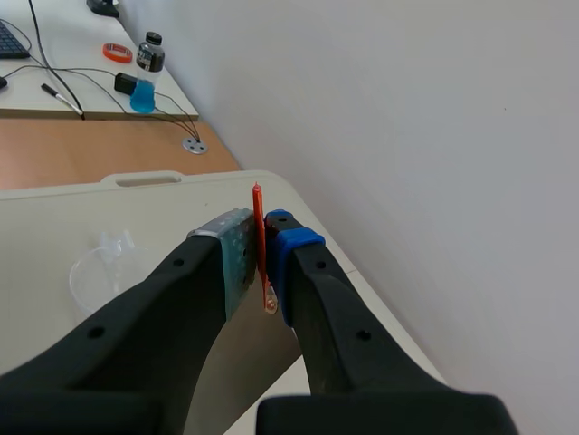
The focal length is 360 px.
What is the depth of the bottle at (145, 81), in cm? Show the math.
Actual size ≈ 22.5 cm
Opposite edges: (140, 112), (155, 33)
Size in the image = sqrt((155 - 140)^2 + (112 - 33)^2) = 80 px
Depth = focal length * actual size / size in the image = 360 * 22.5 / 80 = 101.2 cm
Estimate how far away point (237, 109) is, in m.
1.024
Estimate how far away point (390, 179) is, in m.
0.712
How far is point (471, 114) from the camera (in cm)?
57.9
